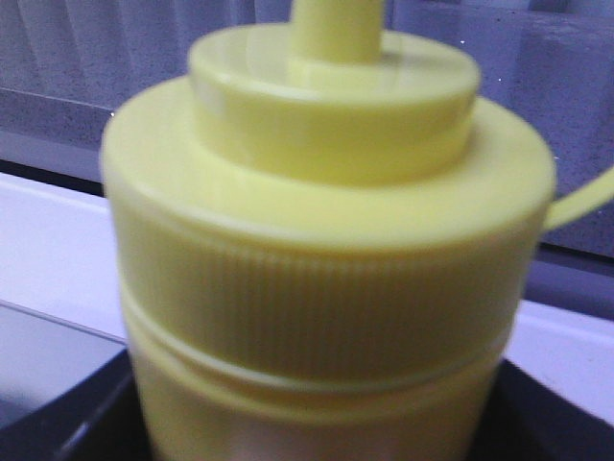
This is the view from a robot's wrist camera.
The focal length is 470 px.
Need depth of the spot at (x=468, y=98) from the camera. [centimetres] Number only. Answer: 6.2
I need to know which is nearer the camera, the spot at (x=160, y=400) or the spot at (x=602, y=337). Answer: spot at (x=160, y=400)
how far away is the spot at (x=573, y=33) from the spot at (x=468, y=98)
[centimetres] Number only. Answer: 73.0
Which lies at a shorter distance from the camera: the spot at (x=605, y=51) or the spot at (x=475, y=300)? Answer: spot at (x=475, y=300)
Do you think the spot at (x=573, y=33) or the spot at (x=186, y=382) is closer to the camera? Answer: spot at (x=186, y=382)
